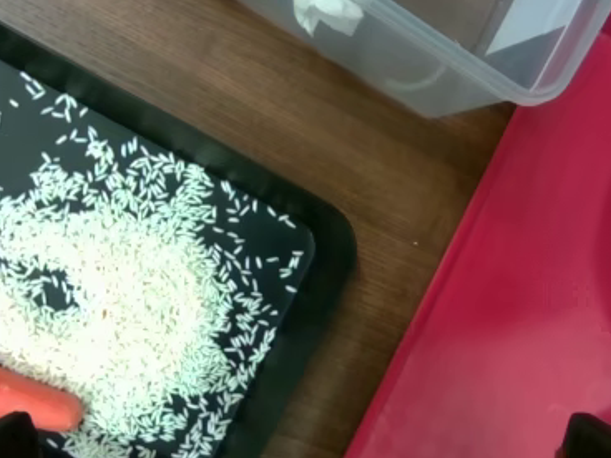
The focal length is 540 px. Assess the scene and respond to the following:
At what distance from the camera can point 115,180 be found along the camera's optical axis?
0.279 meters

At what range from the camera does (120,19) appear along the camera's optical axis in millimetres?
283

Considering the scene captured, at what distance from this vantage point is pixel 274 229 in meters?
0.300

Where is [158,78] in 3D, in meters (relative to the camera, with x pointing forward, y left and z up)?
(0.288, 0.078, 0.079)

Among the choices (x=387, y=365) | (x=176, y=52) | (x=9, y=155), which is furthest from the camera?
(x=387, y=365)

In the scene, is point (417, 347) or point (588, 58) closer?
point (417, 347)

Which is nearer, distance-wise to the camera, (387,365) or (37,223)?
(37,223)

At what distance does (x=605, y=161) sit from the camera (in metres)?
0.355

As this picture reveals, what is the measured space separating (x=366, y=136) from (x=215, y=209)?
98mm

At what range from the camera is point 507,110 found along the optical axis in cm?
34.0

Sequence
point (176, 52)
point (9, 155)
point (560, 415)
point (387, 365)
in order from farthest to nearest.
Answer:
point (560, 415)
point (387, 365)
point (176, 52)
point (9, 155)

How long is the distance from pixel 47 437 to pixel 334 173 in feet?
0.684

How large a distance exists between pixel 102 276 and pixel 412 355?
18.3 cm

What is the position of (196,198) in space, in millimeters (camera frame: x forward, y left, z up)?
(289, 58, 16)

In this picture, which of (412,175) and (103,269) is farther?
(412,175)

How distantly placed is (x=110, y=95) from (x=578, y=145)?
11.24 inches

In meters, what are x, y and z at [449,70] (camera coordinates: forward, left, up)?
(0.238, -0.063, 0.069)

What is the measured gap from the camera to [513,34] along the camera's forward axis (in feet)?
0.971

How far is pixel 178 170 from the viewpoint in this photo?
28.7 cm

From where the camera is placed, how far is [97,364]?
0.277 m

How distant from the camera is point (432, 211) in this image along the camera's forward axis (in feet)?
1.074

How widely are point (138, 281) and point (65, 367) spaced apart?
57 mm

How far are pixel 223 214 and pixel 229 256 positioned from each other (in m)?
0.023
